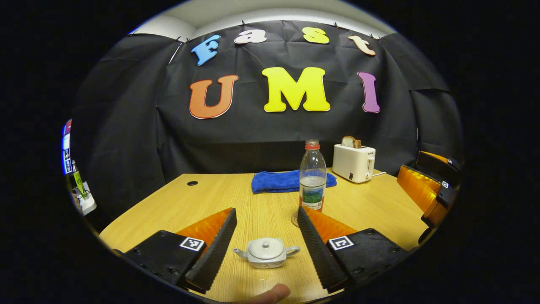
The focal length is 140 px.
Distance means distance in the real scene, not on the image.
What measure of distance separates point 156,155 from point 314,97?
3.207 ft

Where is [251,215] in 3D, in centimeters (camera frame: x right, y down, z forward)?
(-4.6, 18.8, 32.8)

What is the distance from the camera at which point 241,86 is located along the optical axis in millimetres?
632

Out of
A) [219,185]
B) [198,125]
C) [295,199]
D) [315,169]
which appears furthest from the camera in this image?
[198,125]

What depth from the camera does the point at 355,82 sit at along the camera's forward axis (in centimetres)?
55.9

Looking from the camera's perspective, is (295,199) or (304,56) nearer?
(295,199)

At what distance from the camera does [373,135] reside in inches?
24.05

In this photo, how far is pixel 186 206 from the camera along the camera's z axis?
0.339 metres

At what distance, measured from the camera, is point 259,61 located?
59.7cm

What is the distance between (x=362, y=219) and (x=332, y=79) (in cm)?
74.6

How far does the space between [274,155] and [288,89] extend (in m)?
0.386

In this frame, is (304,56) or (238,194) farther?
(304,56)

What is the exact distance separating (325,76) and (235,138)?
61.9cm

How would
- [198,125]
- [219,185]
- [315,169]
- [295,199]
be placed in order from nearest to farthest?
[315,169] → [295,199] → [219,185] → [198,125]

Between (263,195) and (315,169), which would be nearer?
(315,169)

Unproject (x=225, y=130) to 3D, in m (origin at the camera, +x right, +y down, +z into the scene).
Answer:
(-0.219, -0.133, 0.642)

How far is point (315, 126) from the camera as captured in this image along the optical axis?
62.6 cm

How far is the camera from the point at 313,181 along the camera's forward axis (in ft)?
0.800

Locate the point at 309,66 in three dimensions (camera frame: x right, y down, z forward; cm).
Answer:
(22.7, -55.5, 57.6)

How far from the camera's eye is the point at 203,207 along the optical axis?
34.5 centimetres

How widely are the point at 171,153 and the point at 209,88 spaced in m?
0.484

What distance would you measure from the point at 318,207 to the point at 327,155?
0.467m

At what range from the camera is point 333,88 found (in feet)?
1.921
